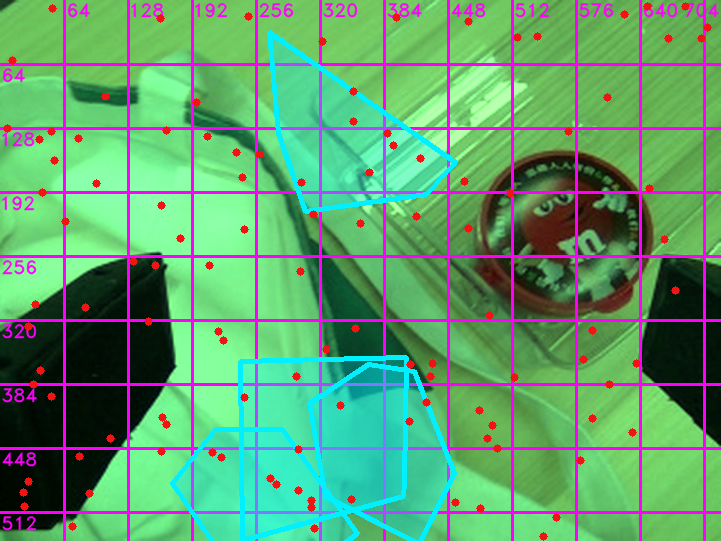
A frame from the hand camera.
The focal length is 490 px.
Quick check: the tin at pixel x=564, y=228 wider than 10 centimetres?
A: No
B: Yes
A

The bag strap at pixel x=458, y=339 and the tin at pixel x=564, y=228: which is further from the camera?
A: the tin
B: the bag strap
B

